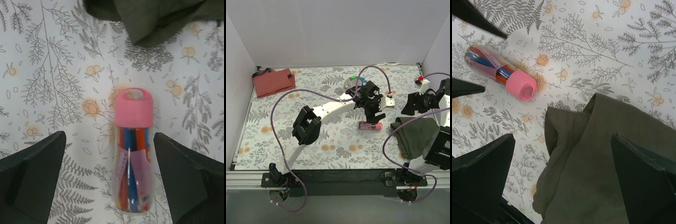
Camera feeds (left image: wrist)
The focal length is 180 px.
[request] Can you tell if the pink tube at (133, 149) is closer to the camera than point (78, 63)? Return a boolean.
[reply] True
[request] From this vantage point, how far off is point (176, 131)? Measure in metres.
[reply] 0.23 metres
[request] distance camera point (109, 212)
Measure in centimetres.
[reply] 24 centimetres
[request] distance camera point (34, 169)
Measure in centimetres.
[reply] 9 centimetres
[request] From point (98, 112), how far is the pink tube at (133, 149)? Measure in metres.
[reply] 0.07 metres
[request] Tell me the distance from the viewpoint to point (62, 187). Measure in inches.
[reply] 9 inches
